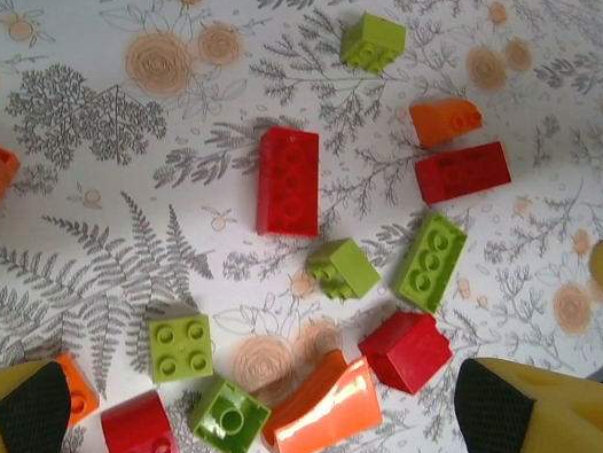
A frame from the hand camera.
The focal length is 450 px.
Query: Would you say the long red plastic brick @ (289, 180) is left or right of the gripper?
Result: right
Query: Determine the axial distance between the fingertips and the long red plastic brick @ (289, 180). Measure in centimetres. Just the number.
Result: 17.7
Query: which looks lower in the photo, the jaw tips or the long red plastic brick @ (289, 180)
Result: the jaw tips
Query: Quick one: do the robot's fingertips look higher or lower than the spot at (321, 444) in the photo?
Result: higher
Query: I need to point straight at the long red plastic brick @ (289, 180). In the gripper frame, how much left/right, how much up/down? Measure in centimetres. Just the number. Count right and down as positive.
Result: (1.9, 2.4)
